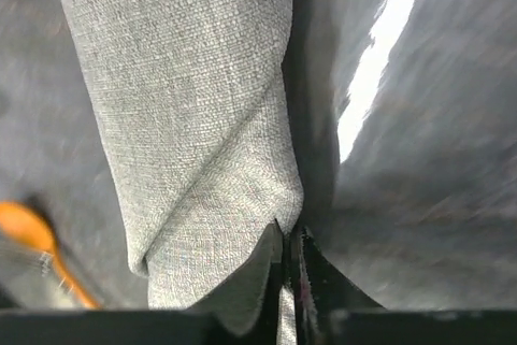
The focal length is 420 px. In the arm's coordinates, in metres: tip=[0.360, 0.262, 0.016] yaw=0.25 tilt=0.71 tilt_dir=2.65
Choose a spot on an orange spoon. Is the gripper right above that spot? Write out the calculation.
Orange spoon: at (17, 221)
Spot straight below the gripper: (297, 226)
Error right in the picture ≈ -0.210 m
Error up in the picture ≈ -0.058 m
Picture right, in the arm's axes = (cos(yaw), sin(yaw)) = (cos(0.25), sin(0.25)) = (0.969, 0.247)
Picture up, in the arm's axes = (-sin(yaw), cos(yaw)) = (-0.247, 0.969)
Move = error right × picture right + error up × picture up = -0.210 × (0.969, 0.247) + (-0.058) × (-0.247, 0.969) = (-0.189, -0.108) m
New position = tip + move = (0.360, 0.262) + (-0.189, -0.108) = (0.171, 0.154) m
Distance to move = √((-0.189)² + (-0.108)²) = 0.218 m
Lined up (within 0.02 m)? 0.218 ≥ 0.02, so no
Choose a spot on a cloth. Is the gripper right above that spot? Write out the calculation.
Cloth: at (177, 2)
Spot straight below the gripper: (297, 226)
Error right in the picture ≈ -0.033 m
Error up in the picture ≈ 0.076 m
Picture right, in the arm's axes = (cos(yaw), sin(yaw)) = (cos(0.25), sin(0.25)) = (0.969, 0.247)
Picture up, in the arm's axes = (-sin(yaw), cos(yaw)) = (-0.247, 0.969)
Move = error right × picture right + error up × picture up = -0.033 × (0.969, 0.247) + 0.076 × (-0.247, 0.969) = (-0.051, 0.065) m
New position = tip + move = (0.360, 0.262) + (-0.051, 0.065) = (0.309, 0.327) m
Distance to move = √((-0.051)² + 0.065²) = 0.083 m
Lined up (within 0.02 m)? 0.083 ≥ 0.02, so no
